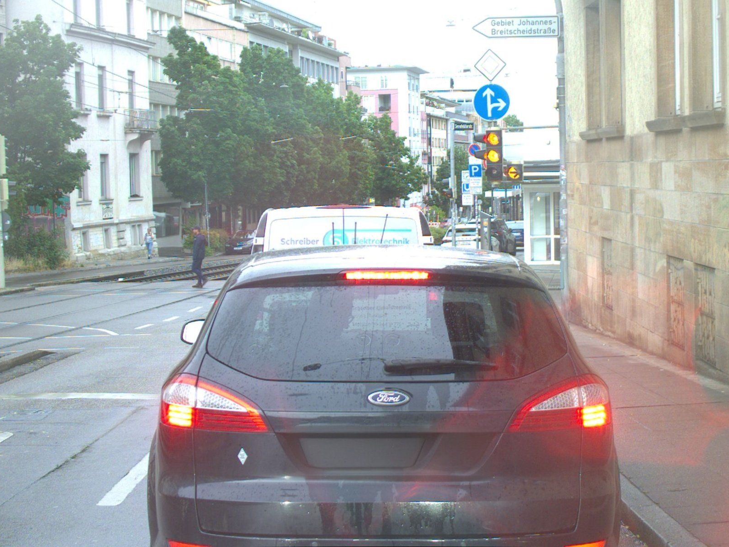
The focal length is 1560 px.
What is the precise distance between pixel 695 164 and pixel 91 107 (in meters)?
60.1

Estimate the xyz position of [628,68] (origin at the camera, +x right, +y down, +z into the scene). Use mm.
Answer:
(3440, -2653, 20307)

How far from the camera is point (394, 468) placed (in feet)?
17.3

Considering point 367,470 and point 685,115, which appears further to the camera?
point 685,115

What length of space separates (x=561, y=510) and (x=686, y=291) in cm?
1167

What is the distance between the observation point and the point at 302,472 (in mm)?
5267

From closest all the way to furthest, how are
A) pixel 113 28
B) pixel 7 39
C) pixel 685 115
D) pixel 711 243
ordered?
pixel 711 243
pixel 685 115
pixel 7 39
pixel 113 28

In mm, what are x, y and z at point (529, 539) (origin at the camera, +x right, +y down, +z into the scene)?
(549, 877, 5197)

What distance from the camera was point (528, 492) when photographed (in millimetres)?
5243

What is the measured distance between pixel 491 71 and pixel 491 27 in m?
0.70

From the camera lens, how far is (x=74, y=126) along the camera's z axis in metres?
64.9

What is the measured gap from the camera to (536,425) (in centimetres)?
529

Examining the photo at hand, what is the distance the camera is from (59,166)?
6555 cm

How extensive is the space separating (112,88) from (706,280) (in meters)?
63.4

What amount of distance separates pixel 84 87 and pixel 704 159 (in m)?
59.9

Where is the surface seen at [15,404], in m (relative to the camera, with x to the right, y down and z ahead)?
(-3.38, 1.25, 15.16)

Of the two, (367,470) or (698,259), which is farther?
(698,259)

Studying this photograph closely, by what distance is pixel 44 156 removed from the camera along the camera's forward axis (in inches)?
2864

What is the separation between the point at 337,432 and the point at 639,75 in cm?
1434

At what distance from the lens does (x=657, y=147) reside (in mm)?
17825

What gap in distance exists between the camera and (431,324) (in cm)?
531

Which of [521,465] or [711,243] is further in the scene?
[711,243]

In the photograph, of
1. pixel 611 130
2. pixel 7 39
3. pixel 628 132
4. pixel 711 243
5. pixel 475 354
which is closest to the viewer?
pixel 475 354
